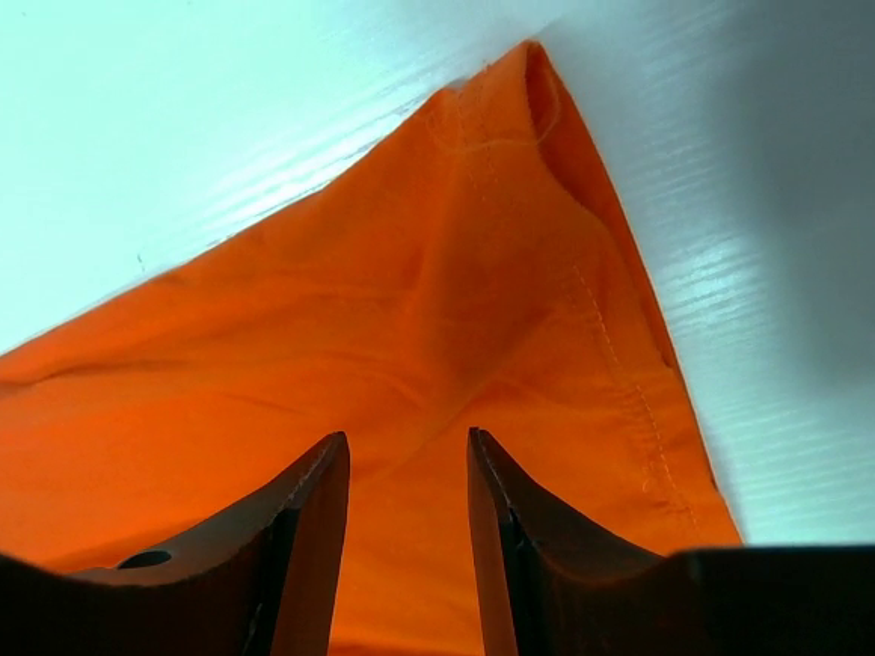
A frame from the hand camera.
> please estimate depth for the orange cloth located at 457,287
(in m)
0.180
> Left or right: where is the orange cloth located at 457,287 relative to the jaws?
right
